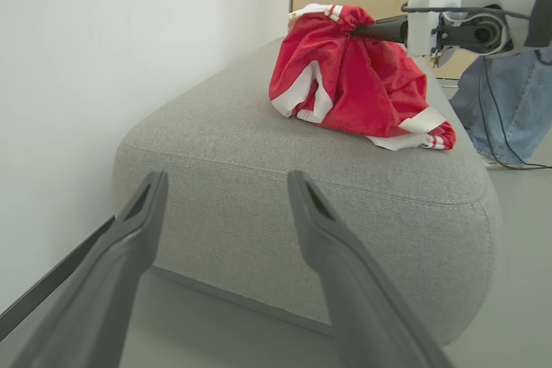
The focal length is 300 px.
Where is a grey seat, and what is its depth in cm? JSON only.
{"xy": [271, 170], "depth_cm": 41.4}
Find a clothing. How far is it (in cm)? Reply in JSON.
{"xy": [357, 83], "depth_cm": 40.1}
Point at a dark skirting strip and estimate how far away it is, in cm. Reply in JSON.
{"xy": [41, 288], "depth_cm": 65.3}
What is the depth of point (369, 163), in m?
0.389
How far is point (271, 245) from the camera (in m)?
0.424
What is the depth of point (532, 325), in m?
0.556
